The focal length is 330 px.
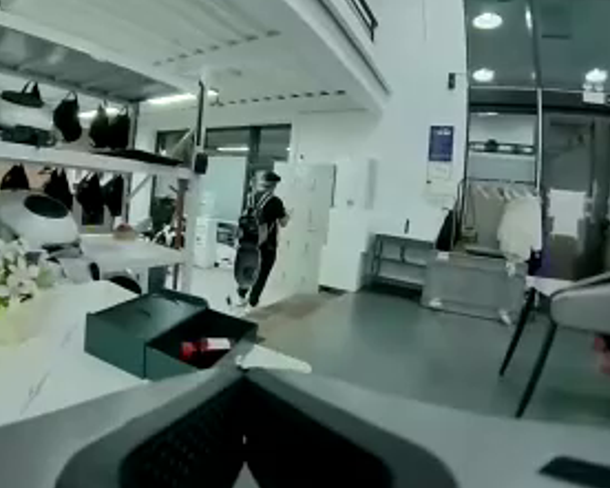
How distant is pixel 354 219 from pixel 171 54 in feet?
9.979

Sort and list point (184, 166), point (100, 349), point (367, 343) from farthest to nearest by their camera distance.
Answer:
point (367, 343), point (184, 166), point (100, 349)

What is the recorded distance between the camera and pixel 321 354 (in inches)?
98.50

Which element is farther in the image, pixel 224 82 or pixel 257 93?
pixel 257 93

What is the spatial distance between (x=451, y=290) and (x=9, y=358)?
4048 mm

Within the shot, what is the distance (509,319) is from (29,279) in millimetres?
4144

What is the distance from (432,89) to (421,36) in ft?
2.597

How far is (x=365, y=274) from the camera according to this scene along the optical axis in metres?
4.471

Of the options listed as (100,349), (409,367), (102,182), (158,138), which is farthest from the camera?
(158,138)

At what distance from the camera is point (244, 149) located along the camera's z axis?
5.439m

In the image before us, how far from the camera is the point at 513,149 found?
157.43 inches

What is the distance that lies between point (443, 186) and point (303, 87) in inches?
89.47

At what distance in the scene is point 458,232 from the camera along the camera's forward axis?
13.560 ft

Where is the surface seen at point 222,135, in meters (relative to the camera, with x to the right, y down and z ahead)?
(-1.437, -1.914, 5.567)

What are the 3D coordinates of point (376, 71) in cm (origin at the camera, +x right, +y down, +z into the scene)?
(89.2, -196.8, 360.2)

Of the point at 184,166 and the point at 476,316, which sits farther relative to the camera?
the point at 476,316

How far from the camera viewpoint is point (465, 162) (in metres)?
4.075

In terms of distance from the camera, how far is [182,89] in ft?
4.657

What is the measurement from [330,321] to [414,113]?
2.861 metres

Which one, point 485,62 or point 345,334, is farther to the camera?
point 485,62

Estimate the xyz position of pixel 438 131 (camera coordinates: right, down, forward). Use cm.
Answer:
(174.4, -139.0, 409.2)

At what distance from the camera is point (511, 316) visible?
3.521 m

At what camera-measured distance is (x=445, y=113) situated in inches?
159.02
